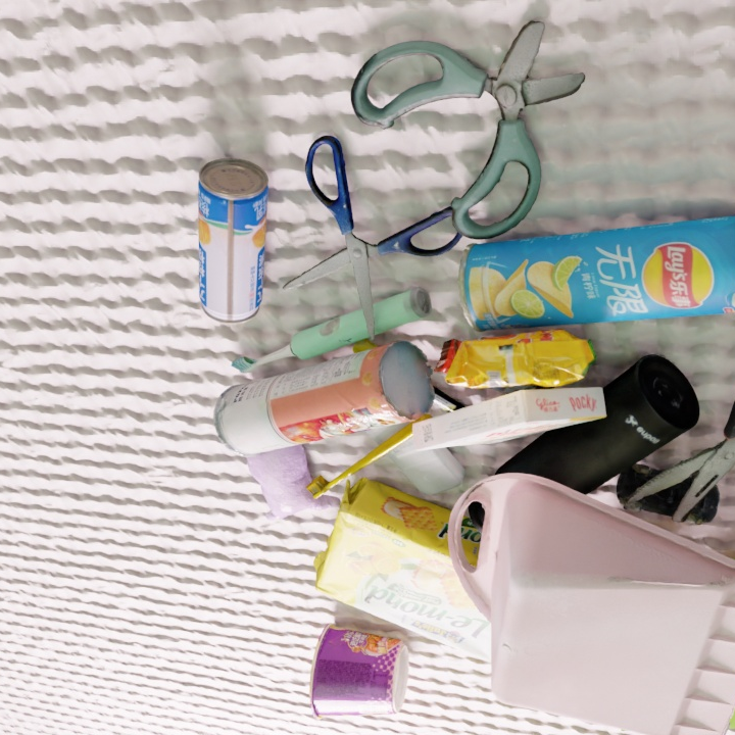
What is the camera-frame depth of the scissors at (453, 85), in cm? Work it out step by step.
Opposite edges: (379, 51), (524, 218)
Actual size parallel to the image plane: about 15.6 cm
Apparent size = sqrt((524 - 379)^2 + (218 - 51)^2) = 221 px
Focal length: about 940 px
Distance = focal length * actual size / apparent size = 940 * 15.6 / 221 = 66.4 cm
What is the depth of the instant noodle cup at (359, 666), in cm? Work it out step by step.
Opposite edges: (311, 673), (407, 673)
Actual size parallel to the image plane: about 11.4 cm
Apparent size = 407 - 311 = 96 px
Distance = focal length * actual size / apparent size = 940 * 11.4 / 96 = 111.6 cm
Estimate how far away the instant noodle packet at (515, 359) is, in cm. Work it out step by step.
Opposite edges: (439, 361), (595, 357)
Actual size parallel to the image plane: about 12.0 cm
Apparent size = sqrt((595 - 439)^2 + (361 - 357)^2) = 156 px
Distance = focal length * actual size / apparent size = 940 * 12.0 / 156 = 72.3 cm
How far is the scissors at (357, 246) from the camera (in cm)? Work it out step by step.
Opposite edges: (308, 150), (458, 241)
Actual size parallel to the image plane: about 13.9 cm
Apparent size = sqrt((458 - 308)^2 + (241 - 150)^2) = 175 px
Distance = focal length * actual size / apparent size = 940 * 13.9 / 175 = 74.7 cm
